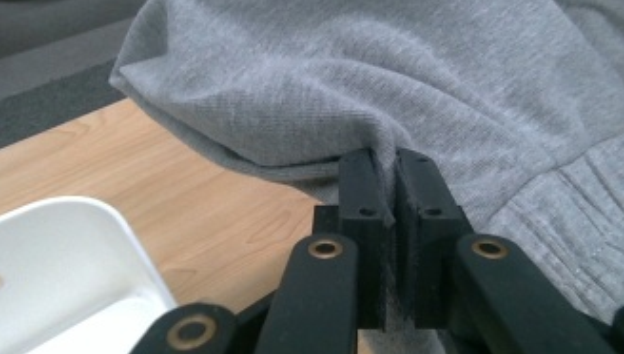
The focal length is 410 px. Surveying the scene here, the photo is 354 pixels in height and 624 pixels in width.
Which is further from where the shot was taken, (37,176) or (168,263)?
(37,176)

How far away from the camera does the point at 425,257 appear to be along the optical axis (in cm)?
7.7

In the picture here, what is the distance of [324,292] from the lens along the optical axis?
0.061 m

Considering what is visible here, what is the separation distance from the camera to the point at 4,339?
0.790ft

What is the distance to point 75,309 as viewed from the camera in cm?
25.6

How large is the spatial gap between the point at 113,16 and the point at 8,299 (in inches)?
59.58

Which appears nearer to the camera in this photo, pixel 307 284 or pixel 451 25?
pixel 307 284

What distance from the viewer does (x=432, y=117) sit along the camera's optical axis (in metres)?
0.123

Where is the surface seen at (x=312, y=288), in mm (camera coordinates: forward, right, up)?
(62, 0, -16)

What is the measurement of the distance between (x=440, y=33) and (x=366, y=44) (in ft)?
0.109

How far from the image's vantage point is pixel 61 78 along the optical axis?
1298mm

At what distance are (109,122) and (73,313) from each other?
0.166m

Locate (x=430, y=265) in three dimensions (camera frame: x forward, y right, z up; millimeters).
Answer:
(78, 23, -17)

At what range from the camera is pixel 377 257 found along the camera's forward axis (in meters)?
0.078

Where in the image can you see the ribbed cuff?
[604,208]

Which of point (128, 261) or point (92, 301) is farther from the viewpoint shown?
point (92, 301)

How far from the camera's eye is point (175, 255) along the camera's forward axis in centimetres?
28.6
